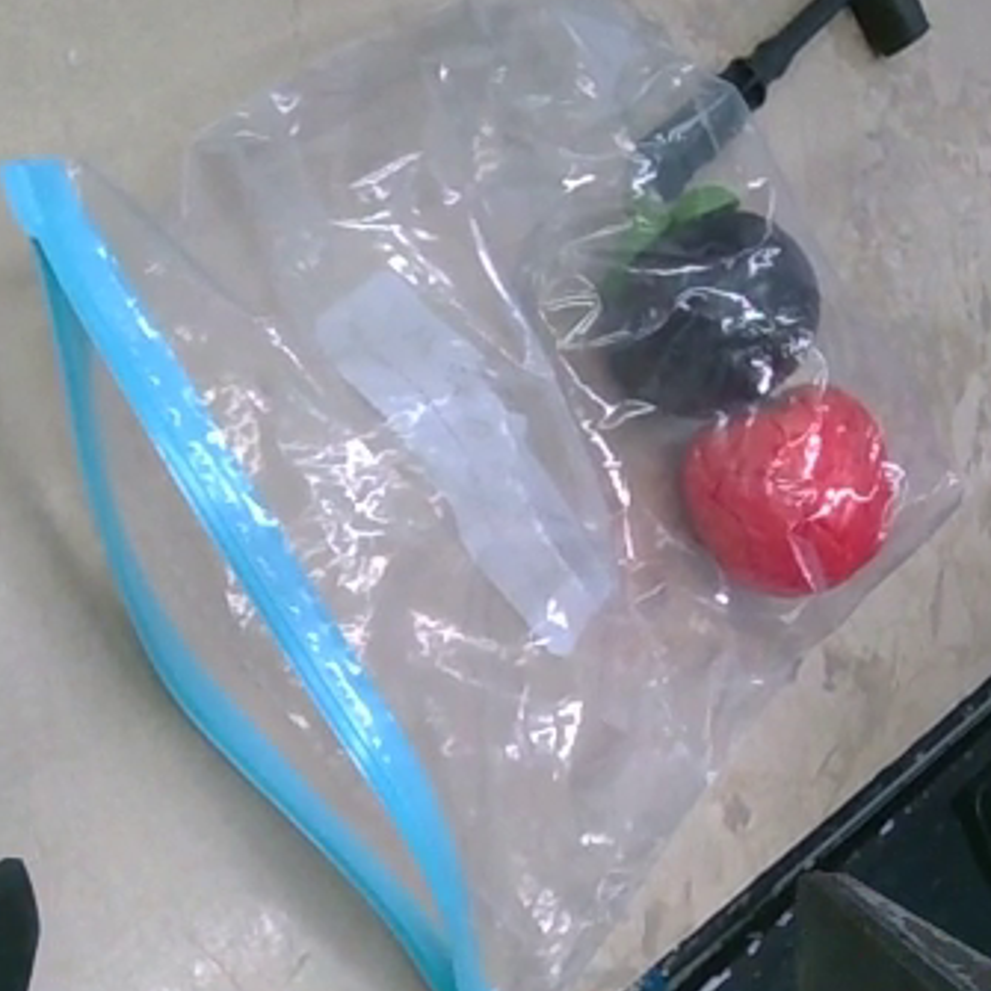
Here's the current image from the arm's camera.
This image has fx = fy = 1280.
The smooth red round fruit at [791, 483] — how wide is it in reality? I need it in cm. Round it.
About 6 centimeters.

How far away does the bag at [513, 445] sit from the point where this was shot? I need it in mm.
About 387 millimeters.

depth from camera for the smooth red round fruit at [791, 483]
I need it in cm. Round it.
About 39 centimeters.

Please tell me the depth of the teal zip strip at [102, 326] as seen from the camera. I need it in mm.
About 254 millimeters.

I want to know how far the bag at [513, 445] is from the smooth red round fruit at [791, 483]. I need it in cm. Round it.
About 9 centimeters.

